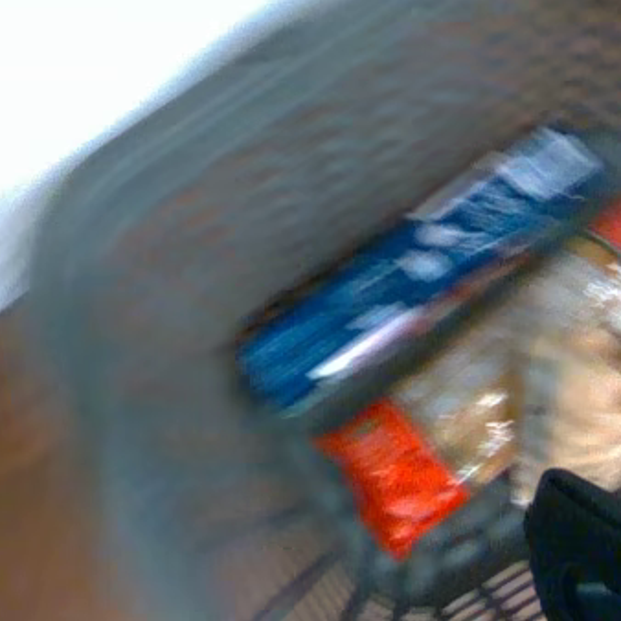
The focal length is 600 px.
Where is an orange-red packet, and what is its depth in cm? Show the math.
Position in the image: (408, 493)
Endpoints: (348, 425), (431, 526)
Size in pixels = √((431 − 348)² + (526 − 425)²) = 131 px
Real size ≈ 8.5 cm
Depth = focal length × real size / size in pixels = 600 × 8.5 / 131 = 38.9 cm
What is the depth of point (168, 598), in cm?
47.0
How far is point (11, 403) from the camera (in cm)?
55.8
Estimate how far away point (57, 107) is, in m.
0.428
